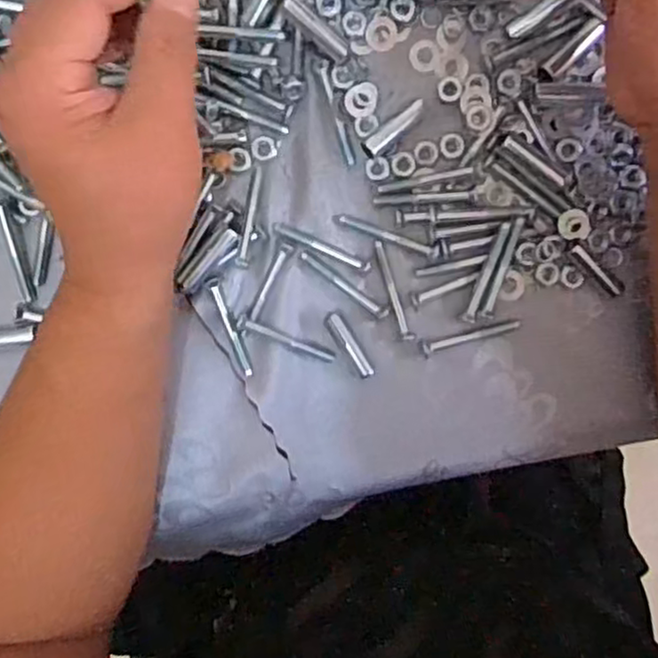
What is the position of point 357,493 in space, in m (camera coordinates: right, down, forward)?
(0.017, 0.094, 0.397)

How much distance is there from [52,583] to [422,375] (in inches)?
8.28

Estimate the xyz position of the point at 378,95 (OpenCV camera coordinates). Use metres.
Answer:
(0.026, -0.123, 0.373)

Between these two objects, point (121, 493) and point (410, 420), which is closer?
point (121, 493)

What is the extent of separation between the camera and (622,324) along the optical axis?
1.271ft

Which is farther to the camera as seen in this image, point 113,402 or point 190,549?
point 190,549

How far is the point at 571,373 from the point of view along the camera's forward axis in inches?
15.37

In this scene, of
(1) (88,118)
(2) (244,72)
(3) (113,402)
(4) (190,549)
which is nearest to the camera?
(1) (88,118)

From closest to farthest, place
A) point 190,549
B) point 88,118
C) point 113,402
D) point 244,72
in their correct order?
point 88,118 → point 113,402 → point 244,72 → point 190,549

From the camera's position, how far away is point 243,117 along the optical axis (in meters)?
0.374

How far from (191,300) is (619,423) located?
251 mm

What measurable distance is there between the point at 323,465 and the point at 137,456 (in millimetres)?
105

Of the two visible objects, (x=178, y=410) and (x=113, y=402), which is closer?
(x=113, y=402)

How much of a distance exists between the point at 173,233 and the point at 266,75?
0.118 m

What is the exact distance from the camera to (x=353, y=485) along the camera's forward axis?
0.393 m

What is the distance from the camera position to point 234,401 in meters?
0.386

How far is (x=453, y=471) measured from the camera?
1.301 feet

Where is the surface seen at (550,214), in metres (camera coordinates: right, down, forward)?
(0.120, -0.061, 0.375)

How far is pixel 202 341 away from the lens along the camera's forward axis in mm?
385

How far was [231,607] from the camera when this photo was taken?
1.608ft

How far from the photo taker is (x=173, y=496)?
1.288 feet

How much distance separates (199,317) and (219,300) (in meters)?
0.016
